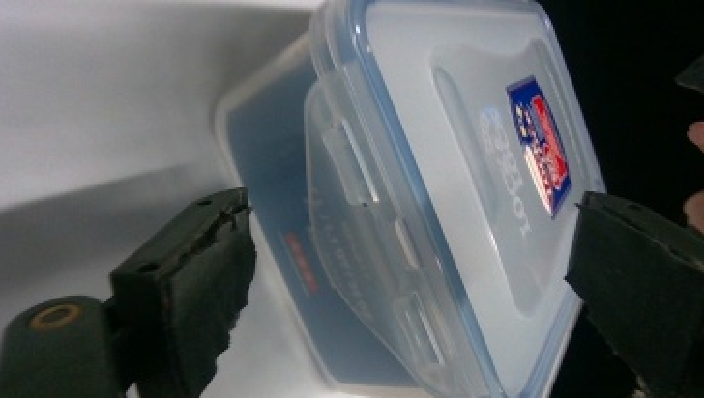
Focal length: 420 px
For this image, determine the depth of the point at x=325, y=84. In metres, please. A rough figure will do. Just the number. 0.09
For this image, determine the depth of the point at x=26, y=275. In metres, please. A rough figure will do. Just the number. 0.10
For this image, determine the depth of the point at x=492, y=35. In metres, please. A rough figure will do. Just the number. 0.15
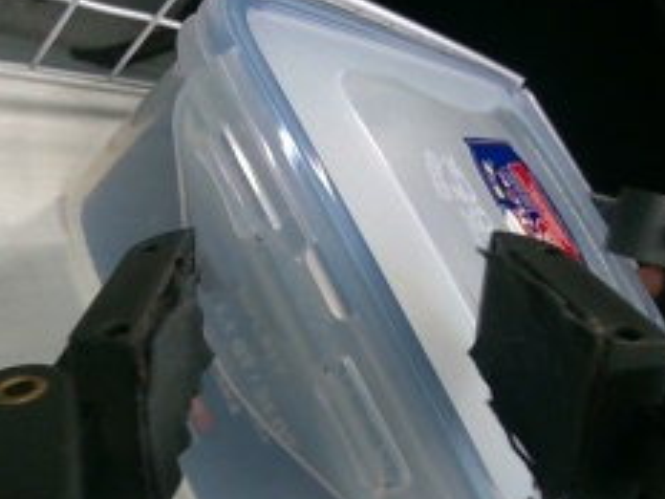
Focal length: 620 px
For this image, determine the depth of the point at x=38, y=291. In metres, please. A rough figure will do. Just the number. 0.34
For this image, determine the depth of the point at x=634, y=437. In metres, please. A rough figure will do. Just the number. 0.08
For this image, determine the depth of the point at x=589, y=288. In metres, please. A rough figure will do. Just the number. 0.09
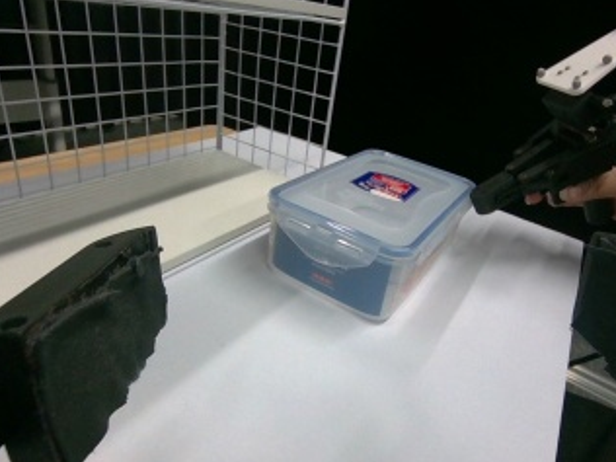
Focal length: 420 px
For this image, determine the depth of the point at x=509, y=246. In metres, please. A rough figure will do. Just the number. 0.45
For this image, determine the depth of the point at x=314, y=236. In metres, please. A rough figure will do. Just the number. 0.30
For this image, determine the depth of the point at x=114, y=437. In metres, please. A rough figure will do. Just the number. 0.21
